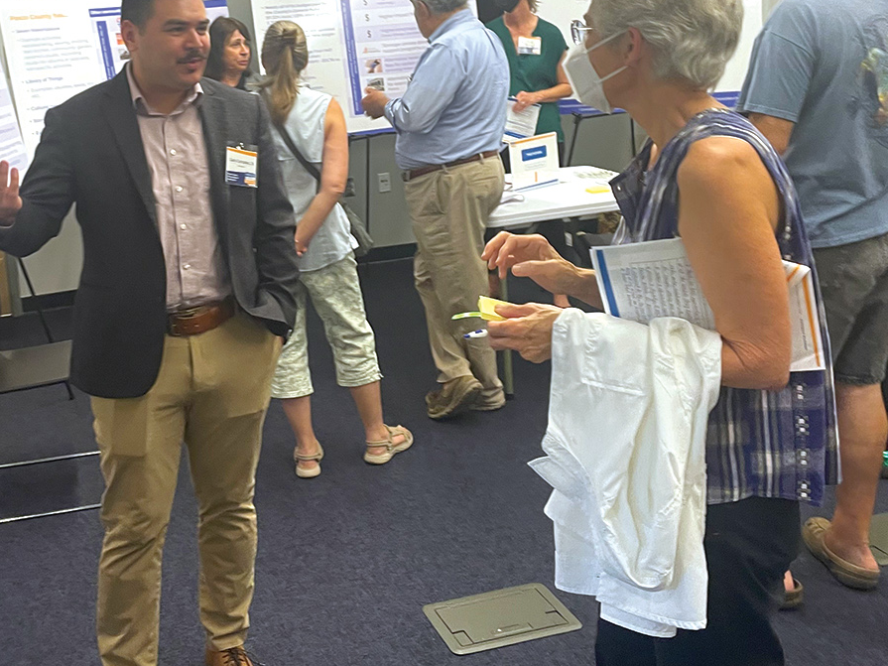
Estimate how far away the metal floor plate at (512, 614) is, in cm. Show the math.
Edge pixels: (423, 607), (581, 624)
True size: about 38.5 cm
Apparent size = sqrt((581 - 423)^2 + (624 - 607)^2) = 159 px
Focal length: about 990 px
Depth = focal length * true size / apparent size = 990 * 38.5 / 159 = 239.7 cm
